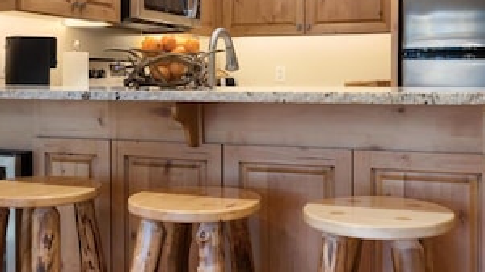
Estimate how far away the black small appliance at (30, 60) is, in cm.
260.4
